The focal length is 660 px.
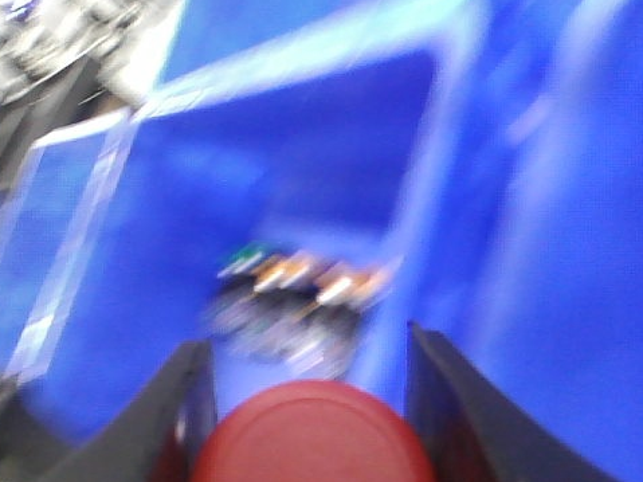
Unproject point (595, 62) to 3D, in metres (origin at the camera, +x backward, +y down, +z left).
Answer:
(-0.218, -0.058, -0.089)

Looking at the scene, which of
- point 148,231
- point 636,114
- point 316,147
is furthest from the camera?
point 148,231

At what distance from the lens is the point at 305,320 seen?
0.509 m

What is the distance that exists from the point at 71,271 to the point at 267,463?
0.531 metres

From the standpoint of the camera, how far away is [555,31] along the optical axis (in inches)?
11.74

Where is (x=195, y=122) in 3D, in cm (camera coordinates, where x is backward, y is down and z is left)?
(-51.5, -9.3, 10.0)

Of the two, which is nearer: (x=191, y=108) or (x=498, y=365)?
(x=498, y=365)

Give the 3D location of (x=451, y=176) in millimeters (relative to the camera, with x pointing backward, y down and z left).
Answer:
(-259, -25, -51)

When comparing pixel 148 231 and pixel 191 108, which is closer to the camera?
pixel 191 108

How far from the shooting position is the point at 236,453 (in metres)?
0.093

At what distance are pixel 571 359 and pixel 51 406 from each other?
19.19 inches

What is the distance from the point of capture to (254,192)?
662 mm

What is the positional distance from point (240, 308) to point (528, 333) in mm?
401

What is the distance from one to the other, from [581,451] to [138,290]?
0.467 metres

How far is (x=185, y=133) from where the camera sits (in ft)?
1.827

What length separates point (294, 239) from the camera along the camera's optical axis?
0.603 m

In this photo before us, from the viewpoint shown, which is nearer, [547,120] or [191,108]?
[547,120]

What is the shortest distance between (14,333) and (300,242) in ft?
1.744

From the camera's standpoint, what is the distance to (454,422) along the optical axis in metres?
0.089

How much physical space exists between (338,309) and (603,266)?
0.277m

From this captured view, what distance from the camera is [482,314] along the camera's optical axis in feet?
0.709

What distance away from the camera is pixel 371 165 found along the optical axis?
48.3cm

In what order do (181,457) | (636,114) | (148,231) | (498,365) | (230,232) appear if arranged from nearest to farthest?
(181,457) → (498,365) → (636,114) → (148,231) → (230,232)
